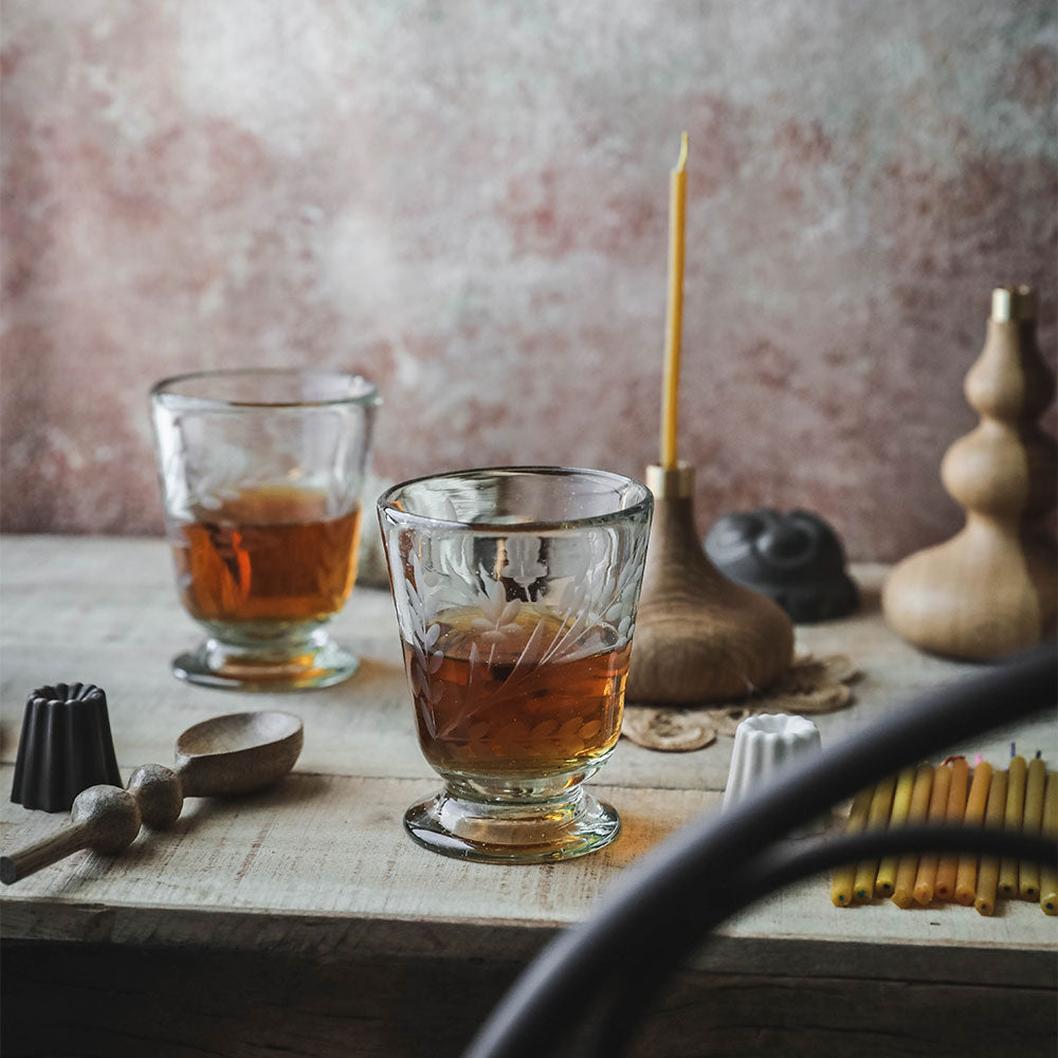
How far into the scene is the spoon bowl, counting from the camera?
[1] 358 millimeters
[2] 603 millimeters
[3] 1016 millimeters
2
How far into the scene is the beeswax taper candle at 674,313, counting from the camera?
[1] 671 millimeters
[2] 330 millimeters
1
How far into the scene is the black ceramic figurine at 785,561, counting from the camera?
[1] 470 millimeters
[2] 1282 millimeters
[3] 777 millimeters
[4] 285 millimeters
3
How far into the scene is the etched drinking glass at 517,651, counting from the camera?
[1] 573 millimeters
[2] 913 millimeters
1
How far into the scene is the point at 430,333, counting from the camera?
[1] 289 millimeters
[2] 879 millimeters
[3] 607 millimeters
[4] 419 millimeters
2
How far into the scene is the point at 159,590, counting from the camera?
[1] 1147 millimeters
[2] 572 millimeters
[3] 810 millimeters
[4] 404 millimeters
3
